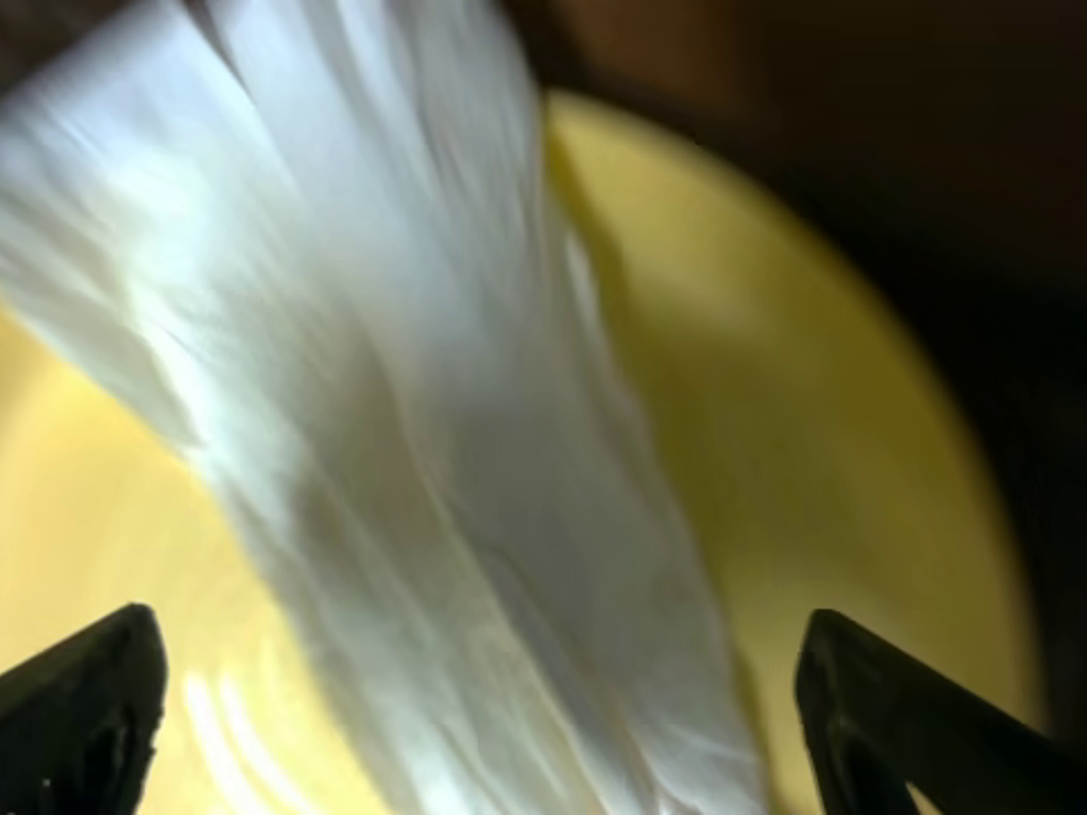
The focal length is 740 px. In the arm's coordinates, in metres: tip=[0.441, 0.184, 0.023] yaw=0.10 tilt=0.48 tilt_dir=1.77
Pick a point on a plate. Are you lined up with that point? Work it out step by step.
Plate: pixel (7, 512)
Spot straight below the gripper: (480, 617)
Error right in the picture ≈ -0.081 m
Error up in the picture ≈ 0.017 m
Picture right, in the arm's axes = (cos(yaw), sin(yaw)) = (cos(0.10), sin(0.10)) = (0.995, 0.100)
Picture up, in the arm's axes = (-sin(yaw), cos(yaw)) = (-0.100, 0.995)
Move = error right · picture right + error up · picture up = -0.081 · (0.995, 0.100) + 0.017 · (-0.100, 0.995) = (-0.082, 0.009) m
Goal = tip + move = (0.441, 0.184) + (-0.082, 0.009) = (0.359, 0.193) m
Distance to move = √((-0.082)² + 0.009²) = 0.082 m
Lined up (within 0.02 m)? 0.082 ≥ 0.02, so no
